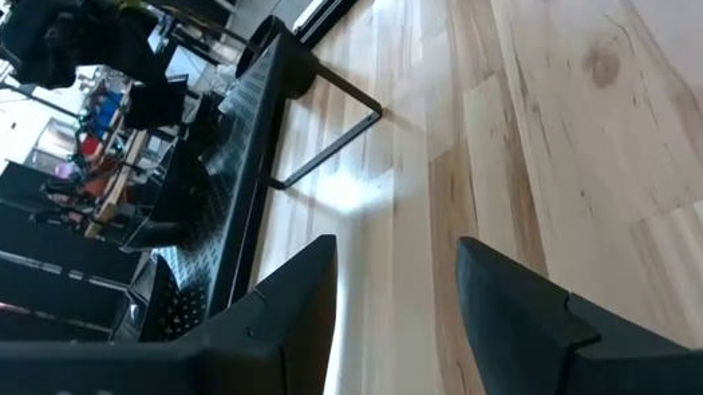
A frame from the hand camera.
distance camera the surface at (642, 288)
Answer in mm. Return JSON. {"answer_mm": 206}
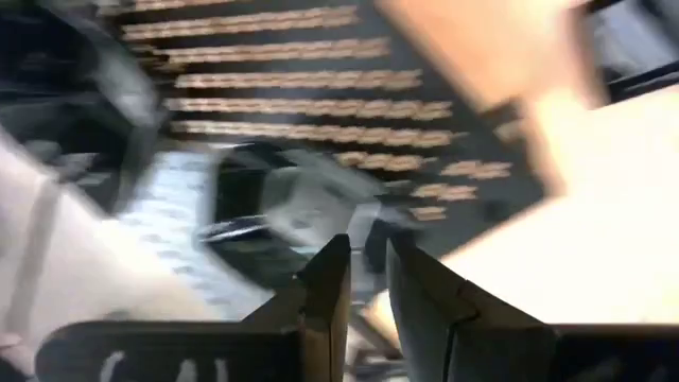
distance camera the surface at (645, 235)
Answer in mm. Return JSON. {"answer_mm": 246}
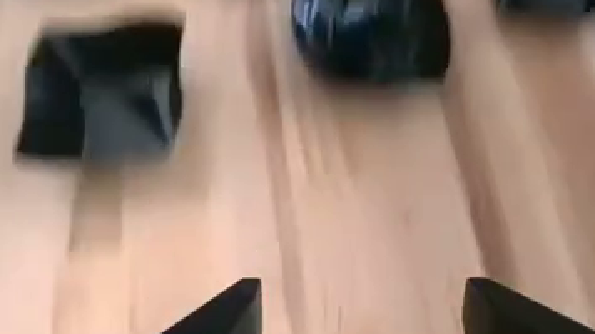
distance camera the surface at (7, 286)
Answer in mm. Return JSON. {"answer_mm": 290}
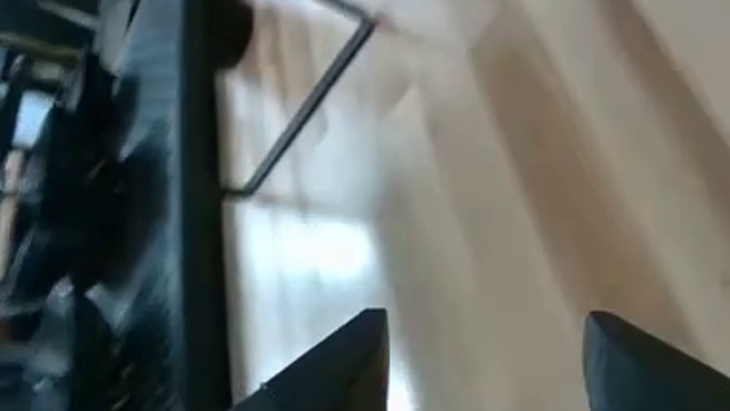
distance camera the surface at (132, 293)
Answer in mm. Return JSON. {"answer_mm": 279}
